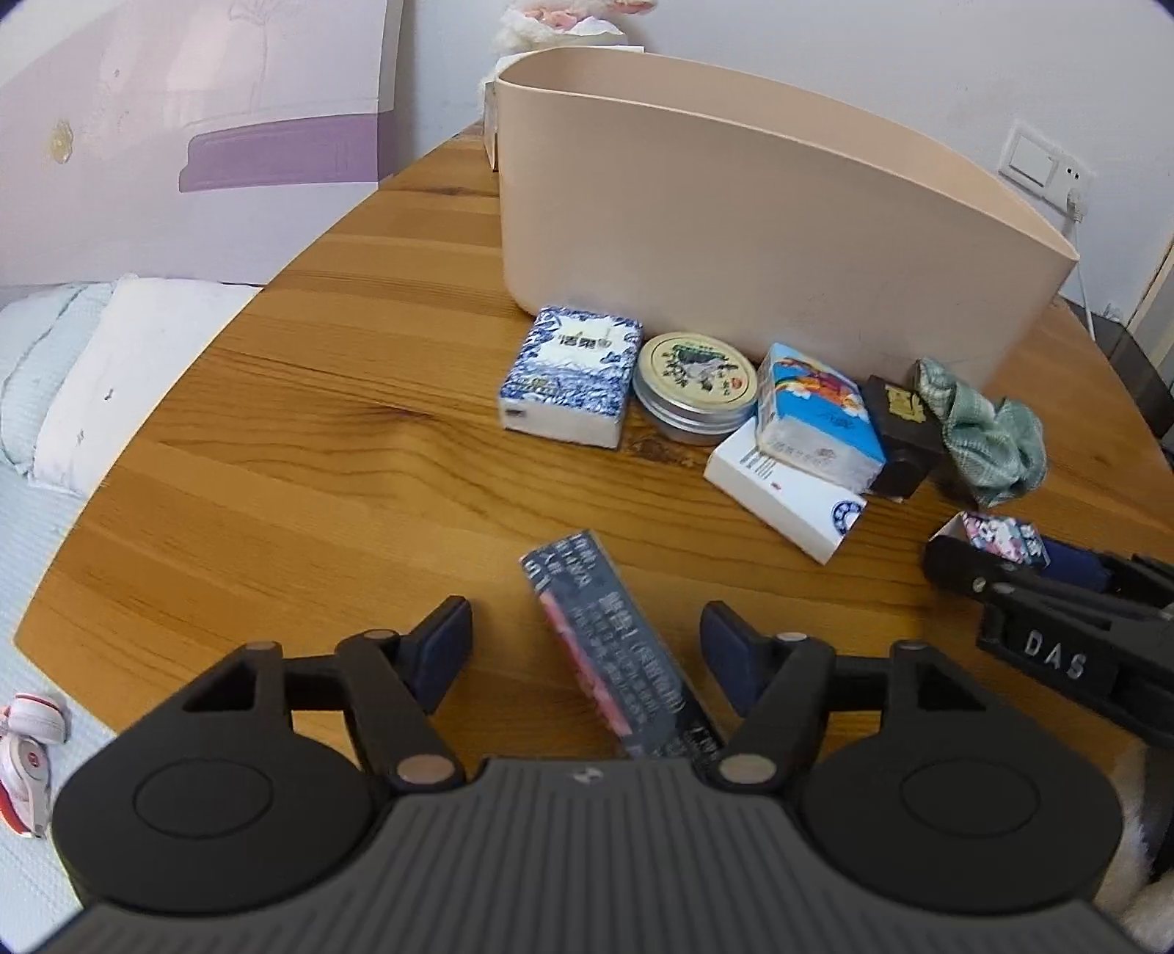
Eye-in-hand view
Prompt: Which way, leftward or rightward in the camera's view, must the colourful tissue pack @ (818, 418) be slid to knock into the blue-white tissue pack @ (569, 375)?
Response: leftward

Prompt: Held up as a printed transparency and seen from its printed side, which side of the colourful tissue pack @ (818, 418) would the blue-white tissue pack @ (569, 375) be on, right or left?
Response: left

